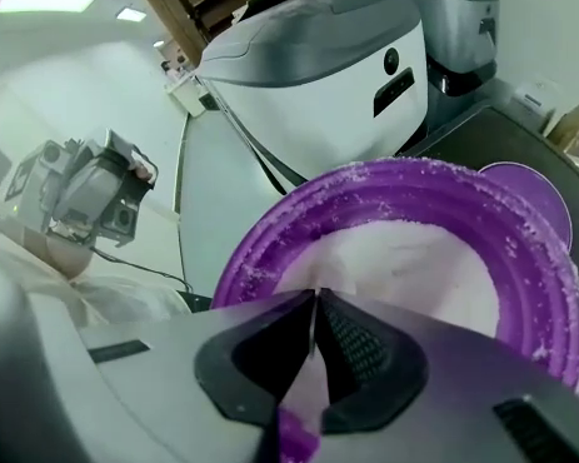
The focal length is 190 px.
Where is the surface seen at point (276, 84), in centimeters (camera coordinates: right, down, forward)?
(-2.8, -22.9, 24.6)

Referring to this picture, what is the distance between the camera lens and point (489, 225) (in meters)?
0.067

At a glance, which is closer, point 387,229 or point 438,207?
point 438,207

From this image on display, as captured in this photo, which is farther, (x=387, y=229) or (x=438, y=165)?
(x=387, y=229)

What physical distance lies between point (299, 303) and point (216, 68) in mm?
455

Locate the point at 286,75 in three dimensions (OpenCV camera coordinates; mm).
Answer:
(-12, -237, 233)

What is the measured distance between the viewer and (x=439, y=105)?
48.6cm

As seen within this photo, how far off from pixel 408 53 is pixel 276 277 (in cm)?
47.8

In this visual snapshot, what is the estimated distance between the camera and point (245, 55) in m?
0.234

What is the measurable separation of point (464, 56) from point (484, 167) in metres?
0.675

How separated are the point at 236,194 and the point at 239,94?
4.595 ft

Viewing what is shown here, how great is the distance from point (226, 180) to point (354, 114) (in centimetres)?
169.6

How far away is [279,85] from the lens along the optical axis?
0.247 metres

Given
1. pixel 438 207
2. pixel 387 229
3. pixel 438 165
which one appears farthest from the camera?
pixel 387 229

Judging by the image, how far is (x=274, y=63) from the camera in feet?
0.731

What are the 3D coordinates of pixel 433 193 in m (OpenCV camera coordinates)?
(0.077, -0.018, 0.082)

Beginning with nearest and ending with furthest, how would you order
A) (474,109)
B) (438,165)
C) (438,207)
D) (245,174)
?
(438,165) < (438,207) < (474,109) < (245,174)

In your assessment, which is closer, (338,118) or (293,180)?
(338,118)

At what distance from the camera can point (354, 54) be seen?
0.209m

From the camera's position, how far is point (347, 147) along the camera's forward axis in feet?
1.158

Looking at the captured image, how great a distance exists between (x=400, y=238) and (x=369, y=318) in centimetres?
7.6

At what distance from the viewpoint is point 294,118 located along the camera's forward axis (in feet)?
0.984

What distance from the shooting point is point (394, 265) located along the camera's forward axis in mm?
132
